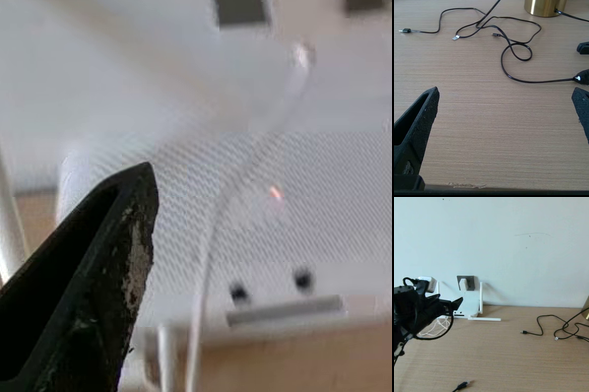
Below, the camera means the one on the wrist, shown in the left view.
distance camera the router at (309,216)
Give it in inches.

12.8 inches

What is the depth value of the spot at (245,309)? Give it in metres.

0.309 metres

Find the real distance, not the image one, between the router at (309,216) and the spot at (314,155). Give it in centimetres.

3.9 centimetres

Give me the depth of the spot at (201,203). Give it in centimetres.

34.4 centimetres

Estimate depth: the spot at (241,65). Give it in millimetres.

346 millimetres

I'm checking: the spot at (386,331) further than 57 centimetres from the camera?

nope

